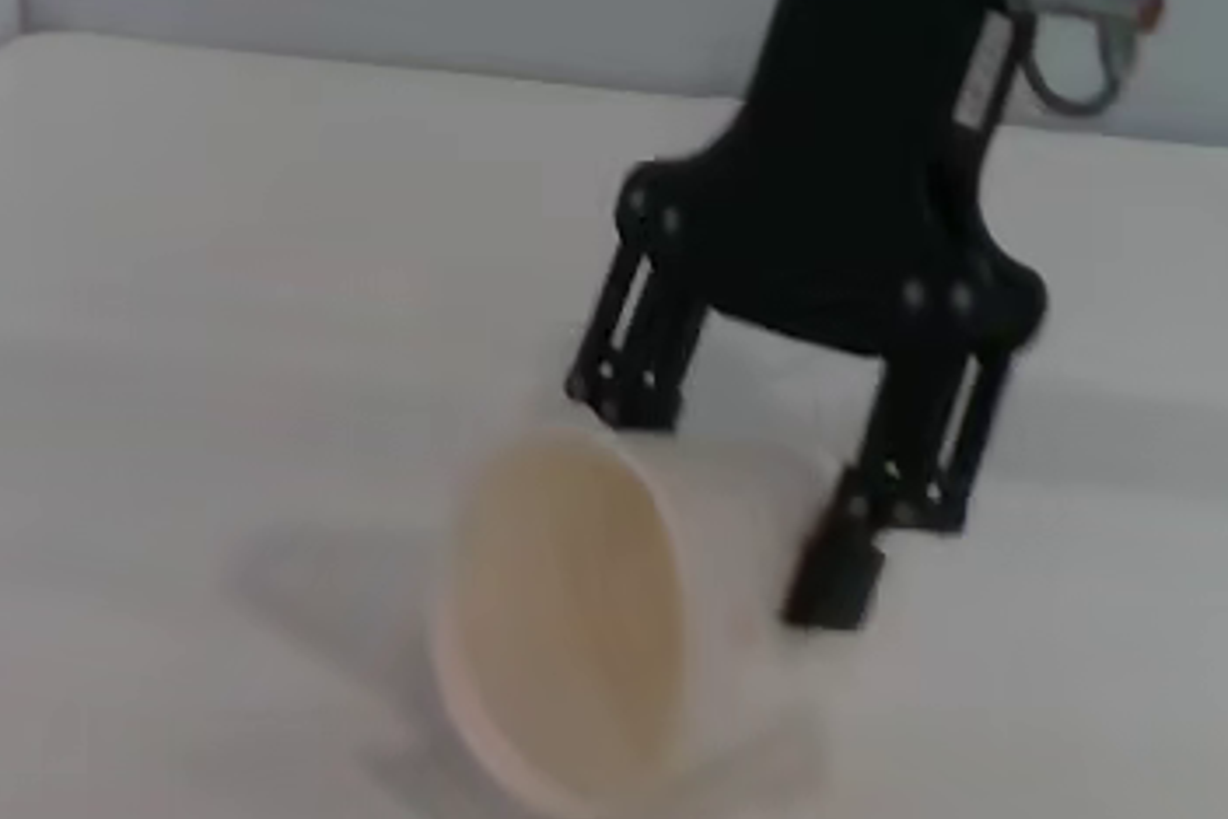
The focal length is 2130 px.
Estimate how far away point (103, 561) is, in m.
0.525
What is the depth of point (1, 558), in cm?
52.5
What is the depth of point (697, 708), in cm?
41.0
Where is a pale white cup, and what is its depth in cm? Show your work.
Location: (614, 649)
Edge pixels: (634, 435), (634, 810)
Apparent span = 810 - 435 = 375 px
Actual span ≈ 7.7 cm
Depth = focal length · actual span / apparent span = 2130 · 7.7 / 375 = 43.7 cm
